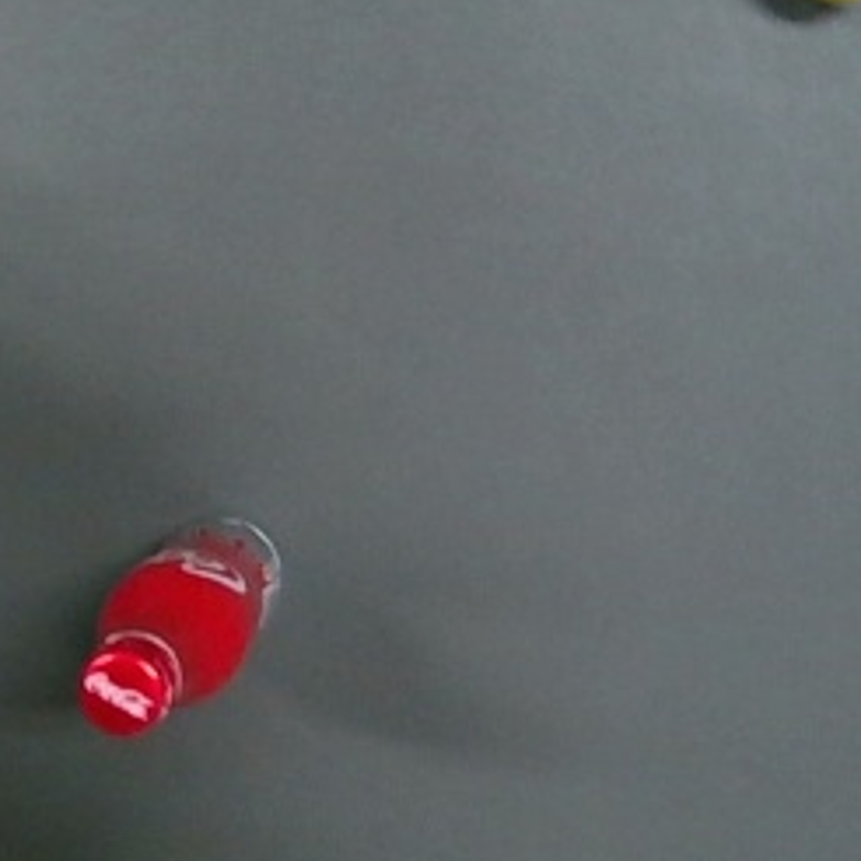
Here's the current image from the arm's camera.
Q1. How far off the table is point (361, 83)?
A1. around 0.0 in

